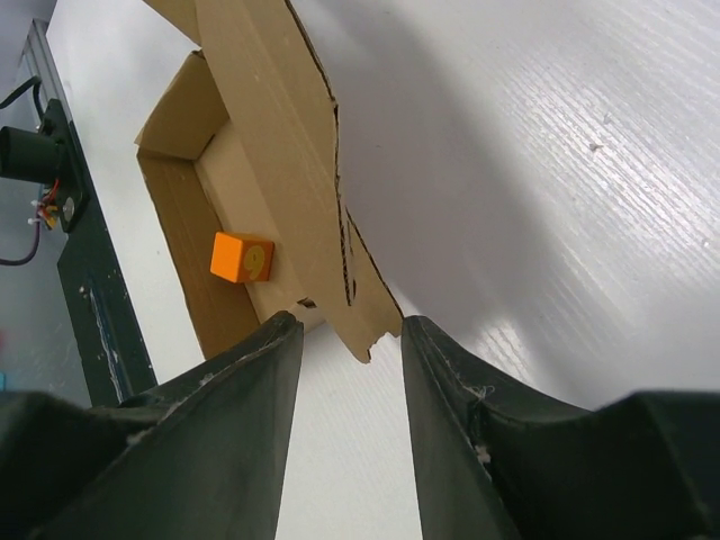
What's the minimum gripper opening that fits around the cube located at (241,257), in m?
Probably around 0.041 meters.

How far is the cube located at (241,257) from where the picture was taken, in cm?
About 28.7 centimeters from the camera.

